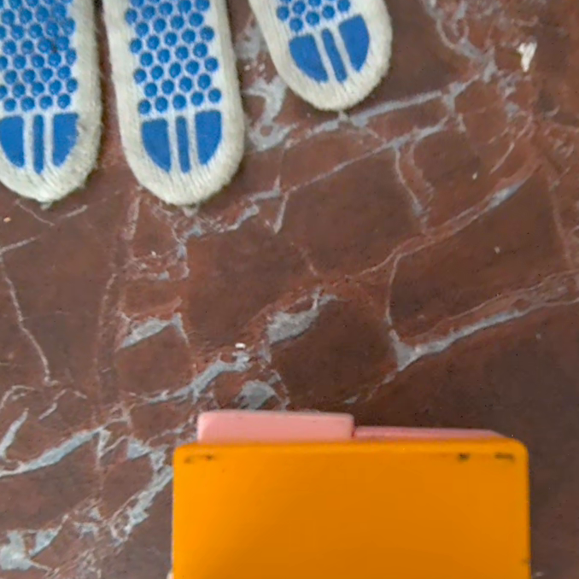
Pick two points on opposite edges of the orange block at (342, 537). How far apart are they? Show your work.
Physical size ~ 5.8 cm
Edges: (172, 537), (529, 537)
Size in pixels = 529 - 172 = 357 px
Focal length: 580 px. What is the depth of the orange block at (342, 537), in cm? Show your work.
Distance from the camera = focal length * physical size / size in pixels = 580 * 5.8 / 357 = 9.4 cm
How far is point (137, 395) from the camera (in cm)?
14.0
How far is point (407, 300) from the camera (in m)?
0.139
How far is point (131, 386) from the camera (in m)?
0.141
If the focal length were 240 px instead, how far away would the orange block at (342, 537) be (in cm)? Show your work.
Distance from the camera = focal length * physical size / size in pixels = 240 * 5.8 / 357 = 3.9 cm
